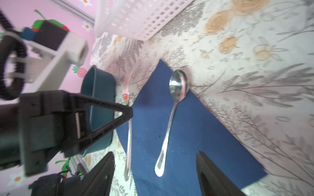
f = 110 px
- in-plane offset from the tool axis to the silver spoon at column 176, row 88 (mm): 35 right, then 20 up
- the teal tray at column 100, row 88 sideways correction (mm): 149 left
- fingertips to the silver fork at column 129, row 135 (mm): 165
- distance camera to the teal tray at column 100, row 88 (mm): 305
